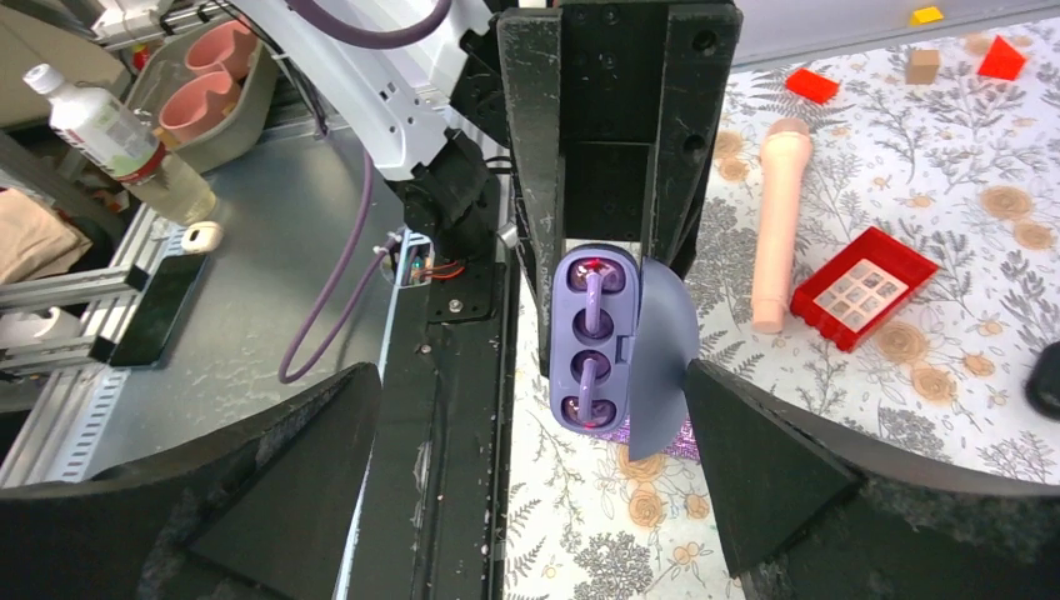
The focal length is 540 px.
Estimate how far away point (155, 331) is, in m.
0.66
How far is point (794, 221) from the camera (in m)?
0.50
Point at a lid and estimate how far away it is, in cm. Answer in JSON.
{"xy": [45, 80], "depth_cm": 59.0}
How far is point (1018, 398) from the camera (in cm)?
40.8
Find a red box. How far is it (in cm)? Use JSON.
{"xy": [878, 249], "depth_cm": 47.5}
